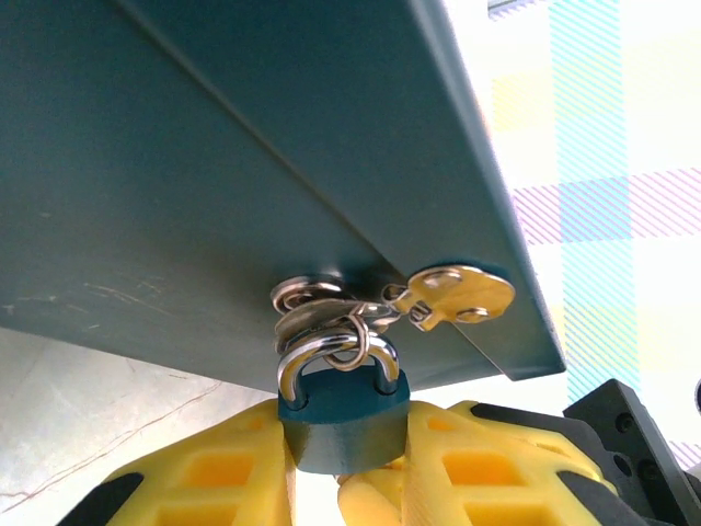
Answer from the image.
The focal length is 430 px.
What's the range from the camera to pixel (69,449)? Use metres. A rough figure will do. 0.10
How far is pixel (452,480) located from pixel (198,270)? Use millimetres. 53
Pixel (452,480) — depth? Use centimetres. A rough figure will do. 7
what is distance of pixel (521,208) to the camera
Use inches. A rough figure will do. 25
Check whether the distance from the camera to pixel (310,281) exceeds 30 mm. yes
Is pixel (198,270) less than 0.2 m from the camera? yes
